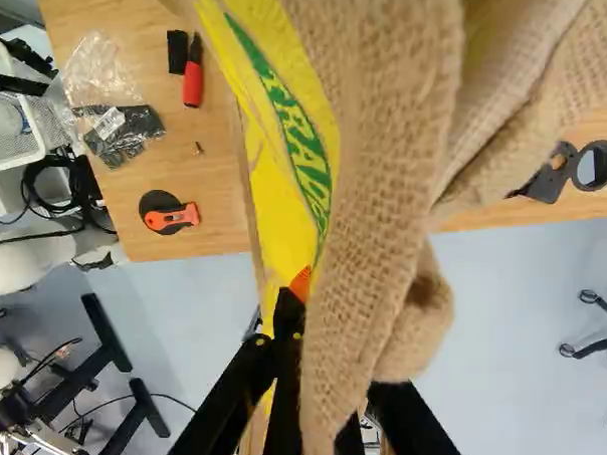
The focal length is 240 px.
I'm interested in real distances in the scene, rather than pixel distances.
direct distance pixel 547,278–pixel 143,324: 2.264 metres
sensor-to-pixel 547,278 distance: 1.169 metres
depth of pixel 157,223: 0.472 metres
